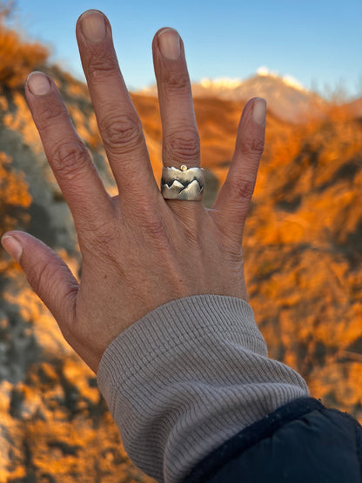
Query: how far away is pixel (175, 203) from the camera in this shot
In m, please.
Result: 0.291 meters
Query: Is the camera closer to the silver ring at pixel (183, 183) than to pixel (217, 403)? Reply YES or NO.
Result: NO
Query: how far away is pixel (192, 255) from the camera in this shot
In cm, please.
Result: 28.8 centimeters
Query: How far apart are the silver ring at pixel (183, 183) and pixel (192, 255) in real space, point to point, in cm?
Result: 3.4 centimeters
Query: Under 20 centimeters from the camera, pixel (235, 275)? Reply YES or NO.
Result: NO
